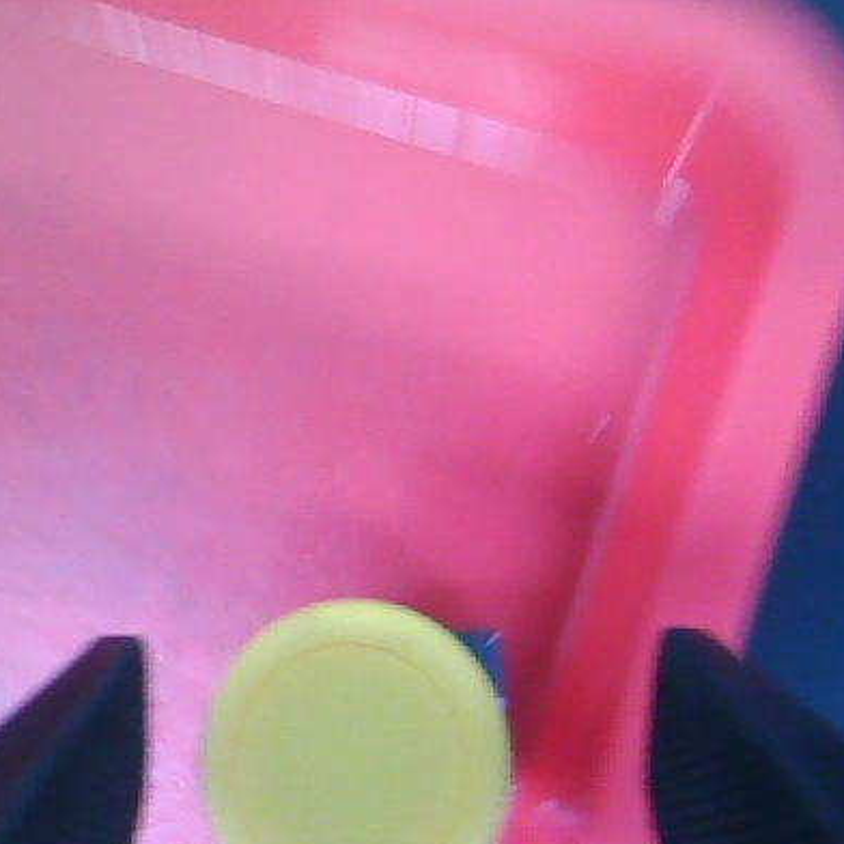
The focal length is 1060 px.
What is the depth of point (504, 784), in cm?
13.7
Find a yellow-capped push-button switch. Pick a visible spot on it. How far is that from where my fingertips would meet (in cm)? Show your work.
Where the fingertips would meet: at (399, 710), depth ≈ 12.0 cm
Yellow-capped push-button switch: at (360, 743), depth ≈ 13.7 cm
Forward = object depth − fingertip depth = 13.7 − 12.0 = 1.7 cm
Right of the fingertips ≈ -0.5 cm
Down from the fingertips ≈ 0.8 cm
Total distance = √(forward² + right² + down²) = √(1.7² + (-0.5)² + 0.8²) = 1.9 cm
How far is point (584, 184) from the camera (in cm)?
22.4
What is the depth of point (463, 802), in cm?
13.5
